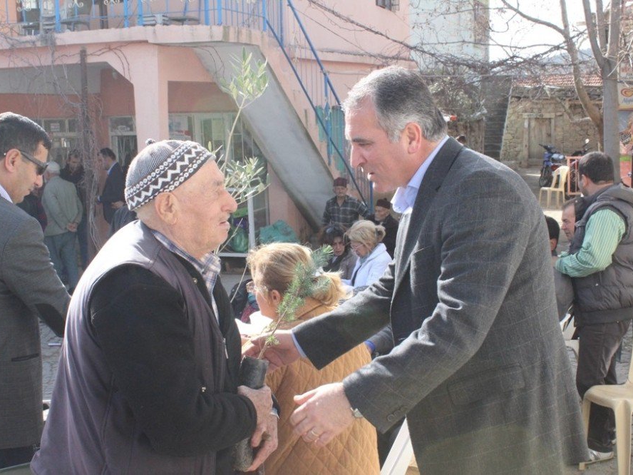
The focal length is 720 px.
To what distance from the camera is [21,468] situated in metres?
2.50

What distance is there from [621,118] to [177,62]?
25.9 ft

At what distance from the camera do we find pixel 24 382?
2.83 meters

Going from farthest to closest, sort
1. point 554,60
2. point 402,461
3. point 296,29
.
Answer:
point 296,29 → point 554,60 → point 402,461

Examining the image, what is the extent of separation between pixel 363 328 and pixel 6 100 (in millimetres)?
10550

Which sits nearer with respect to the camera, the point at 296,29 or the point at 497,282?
the point at 497,282

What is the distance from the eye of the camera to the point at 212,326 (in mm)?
2022

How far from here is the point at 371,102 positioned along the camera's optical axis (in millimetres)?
2281

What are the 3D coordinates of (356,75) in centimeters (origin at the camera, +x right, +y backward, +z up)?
(70, -1274, 286)

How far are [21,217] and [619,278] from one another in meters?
3.60

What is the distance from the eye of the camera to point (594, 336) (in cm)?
469

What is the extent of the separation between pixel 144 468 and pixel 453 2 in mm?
8285

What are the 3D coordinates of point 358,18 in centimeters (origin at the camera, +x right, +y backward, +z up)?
(74, -1287, 390)

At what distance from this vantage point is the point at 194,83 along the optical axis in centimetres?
1069

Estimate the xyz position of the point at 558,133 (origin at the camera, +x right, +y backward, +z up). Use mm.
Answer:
(9240, -27710, 3961)

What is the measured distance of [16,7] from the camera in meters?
9.78

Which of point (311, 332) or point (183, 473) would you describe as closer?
point (183, 473)

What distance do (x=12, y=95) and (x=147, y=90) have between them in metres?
4.16

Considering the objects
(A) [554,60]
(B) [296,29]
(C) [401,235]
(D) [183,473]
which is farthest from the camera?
(B) [296,29]

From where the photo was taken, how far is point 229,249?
1084 centimetres

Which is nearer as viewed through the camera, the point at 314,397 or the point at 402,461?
the point at 314,397

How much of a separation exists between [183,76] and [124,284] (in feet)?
24.4

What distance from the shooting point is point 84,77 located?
881 centimetres
